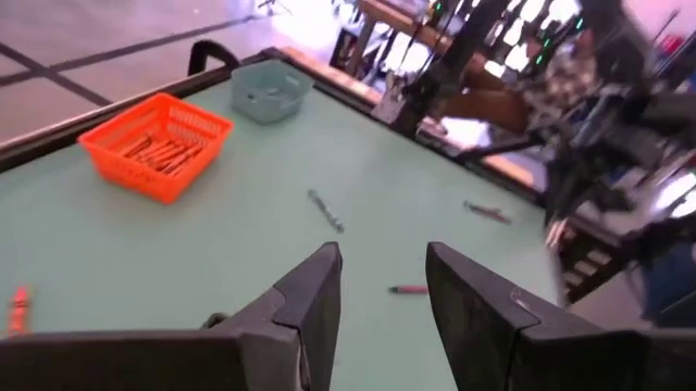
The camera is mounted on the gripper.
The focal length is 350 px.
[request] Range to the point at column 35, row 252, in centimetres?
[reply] About 34.8 cm
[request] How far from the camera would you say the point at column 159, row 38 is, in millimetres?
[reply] About 2328 mm
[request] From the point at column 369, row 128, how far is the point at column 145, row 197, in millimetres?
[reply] About 516 mm
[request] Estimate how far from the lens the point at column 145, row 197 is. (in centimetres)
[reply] About 44.8 cm
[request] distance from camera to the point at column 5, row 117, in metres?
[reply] About 1.360 m
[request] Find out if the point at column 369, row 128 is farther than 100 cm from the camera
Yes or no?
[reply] No
